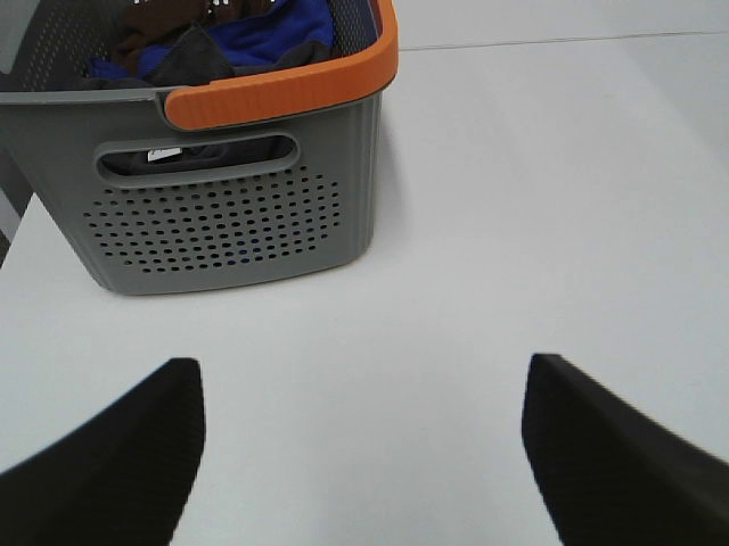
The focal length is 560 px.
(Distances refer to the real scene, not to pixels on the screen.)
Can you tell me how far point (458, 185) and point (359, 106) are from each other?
0.710 ft

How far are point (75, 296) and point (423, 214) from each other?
0.986 feet

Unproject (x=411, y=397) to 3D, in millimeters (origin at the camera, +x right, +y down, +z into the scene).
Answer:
(35, 104, 392)

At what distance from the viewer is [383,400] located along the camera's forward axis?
0.39 metres

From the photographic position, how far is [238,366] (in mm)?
410

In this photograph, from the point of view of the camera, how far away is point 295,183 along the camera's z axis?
0.38 m

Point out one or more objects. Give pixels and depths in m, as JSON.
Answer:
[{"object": "blue cloth", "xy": [275, 30], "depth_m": 0.584}, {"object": "dark charcoal cloth", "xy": [190, 58], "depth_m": 0.474}, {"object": "grey perforated basket", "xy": [229, 216], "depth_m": 0.387}]

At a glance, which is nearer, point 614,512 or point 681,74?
point 614,512

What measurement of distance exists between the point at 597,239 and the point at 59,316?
44.6 cm

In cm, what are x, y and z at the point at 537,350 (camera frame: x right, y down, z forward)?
(12.9, 7.6, 41.6)

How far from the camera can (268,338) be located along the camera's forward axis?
427 mm

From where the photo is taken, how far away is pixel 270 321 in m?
0.44

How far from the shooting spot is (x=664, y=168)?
550 mm

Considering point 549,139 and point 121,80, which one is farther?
point 549,139

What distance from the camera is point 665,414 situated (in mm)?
383

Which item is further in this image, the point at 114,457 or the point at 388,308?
the point at 388,308

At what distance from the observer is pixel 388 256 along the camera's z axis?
0.48 m

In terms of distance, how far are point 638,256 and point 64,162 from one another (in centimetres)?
43.6
